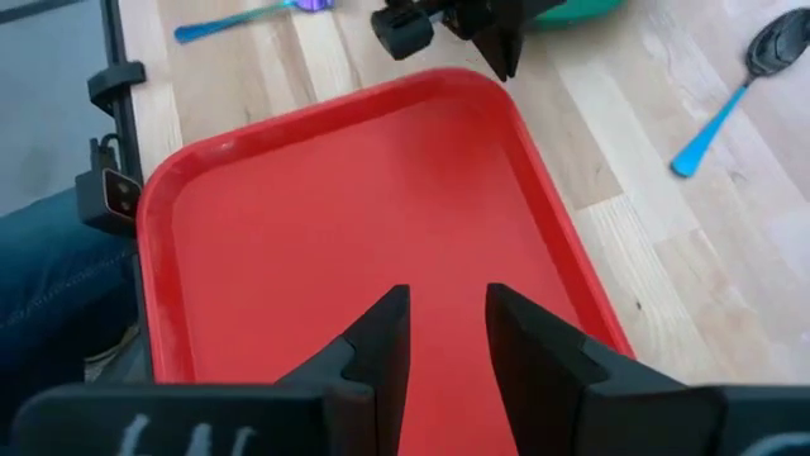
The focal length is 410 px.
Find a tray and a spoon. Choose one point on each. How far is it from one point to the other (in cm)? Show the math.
Tray: at (381, 190), depth ≈ 37.0 cm
Spoon: at (780, 43), depth ≈ 36.7 cm
Difference in the image plane ≈ 38.5 cm
Depth difference = 37.0 − 36.7 = 0.3 cm
Distance = √(difference in the image plane² + depth difference²) = √(38.5² + 0.3²) = 38.5 cm
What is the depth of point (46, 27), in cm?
157.1
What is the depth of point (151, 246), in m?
0.348
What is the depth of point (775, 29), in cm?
36.8
